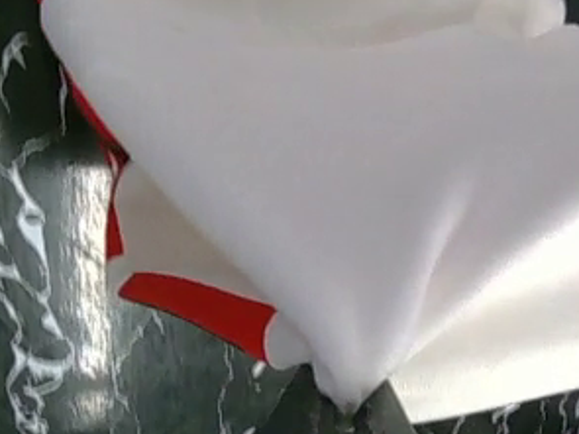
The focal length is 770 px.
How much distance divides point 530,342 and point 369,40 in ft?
0.667

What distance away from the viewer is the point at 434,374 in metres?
0.157

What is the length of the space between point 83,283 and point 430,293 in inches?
9.19

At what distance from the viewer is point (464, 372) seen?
0.527ft

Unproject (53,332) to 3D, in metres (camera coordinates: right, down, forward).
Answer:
(-0.103, 0.051, 0.343)

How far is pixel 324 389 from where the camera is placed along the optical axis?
0.401ft

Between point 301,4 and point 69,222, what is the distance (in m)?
0.135

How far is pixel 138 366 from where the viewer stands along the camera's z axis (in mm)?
364

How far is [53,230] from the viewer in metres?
0.332

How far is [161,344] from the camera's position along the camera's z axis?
1.196 feet

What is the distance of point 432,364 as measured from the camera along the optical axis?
156mm

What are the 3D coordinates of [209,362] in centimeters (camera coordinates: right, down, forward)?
(-3.9, 7.2, 37.8)

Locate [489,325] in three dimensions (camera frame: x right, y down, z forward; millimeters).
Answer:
(43, 23, 159)

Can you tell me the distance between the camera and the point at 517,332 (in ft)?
0.532

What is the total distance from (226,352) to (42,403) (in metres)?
0.088

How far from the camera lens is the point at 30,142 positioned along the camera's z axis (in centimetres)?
31.9
